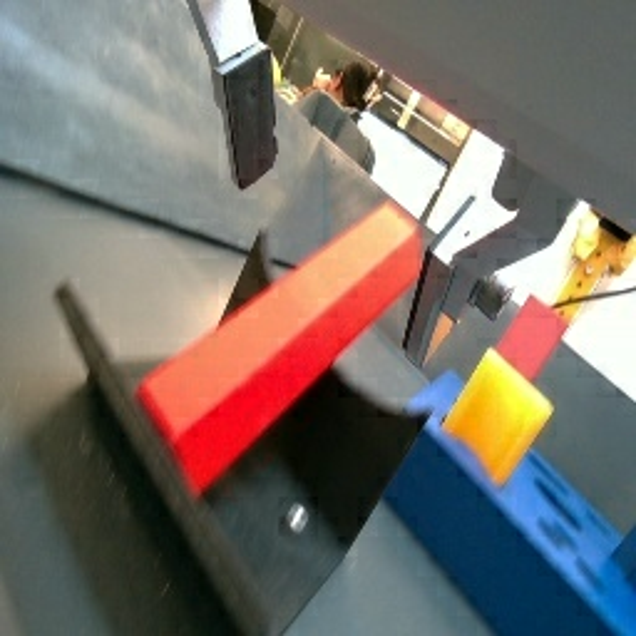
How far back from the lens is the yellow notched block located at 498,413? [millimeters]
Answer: 266 mm
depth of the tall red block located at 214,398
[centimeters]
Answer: 13.8 cm
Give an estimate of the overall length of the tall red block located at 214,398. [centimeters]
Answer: 15.1 cm
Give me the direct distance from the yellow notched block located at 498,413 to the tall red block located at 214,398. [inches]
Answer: 8.3 in
